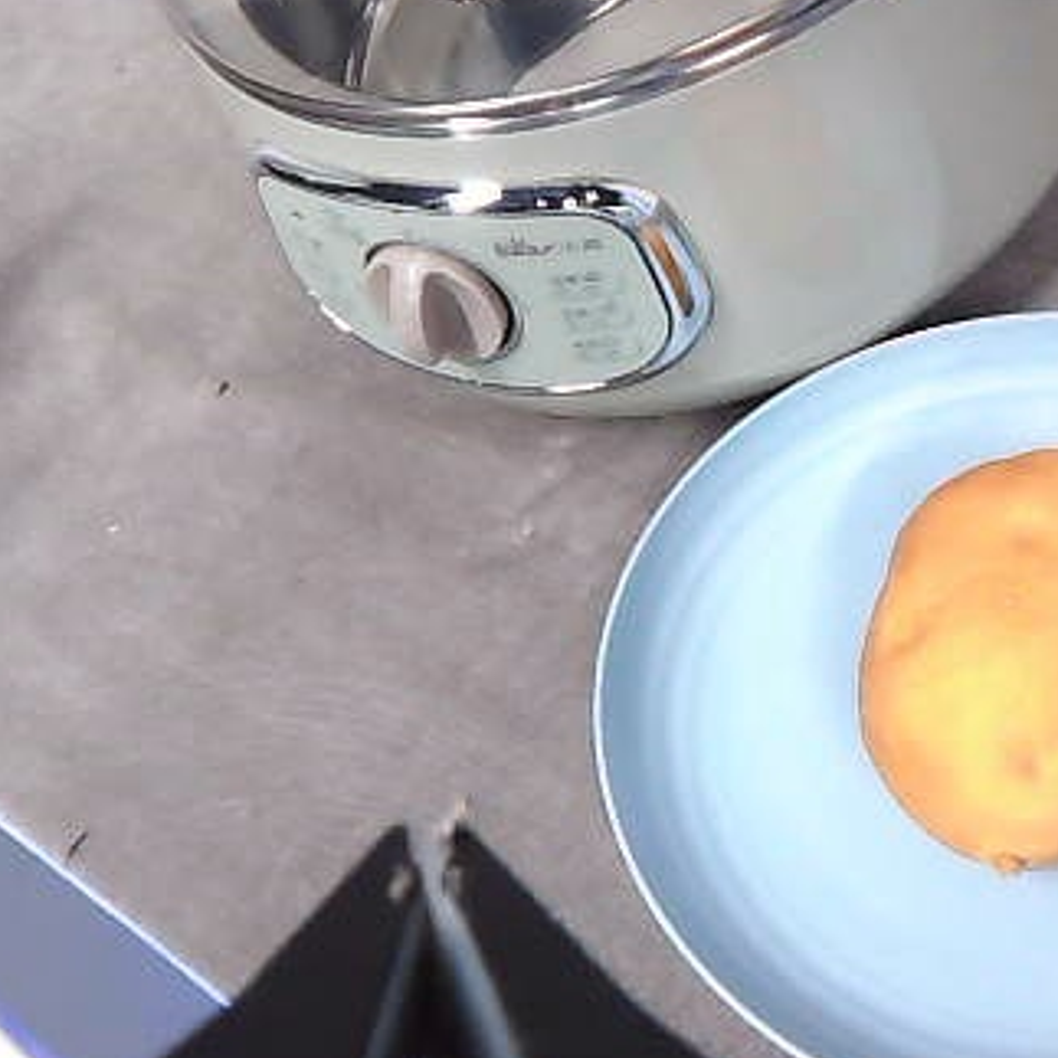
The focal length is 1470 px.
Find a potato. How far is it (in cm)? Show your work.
Pixel: (1017, 630)
Opposite edges: (1012, 456), (1012, 869)
Size in the image = 869 - 456 = 413 px
True size: about 9.0 cm
Distance = focal length * true size / size in the image = 1470 * 9.0 / 413 = 32.0 cm
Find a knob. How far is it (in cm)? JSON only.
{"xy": [443, 306], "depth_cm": 36.2}
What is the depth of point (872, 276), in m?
0.37
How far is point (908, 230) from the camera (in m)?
0.36
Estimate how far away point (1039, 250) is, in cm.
41.1
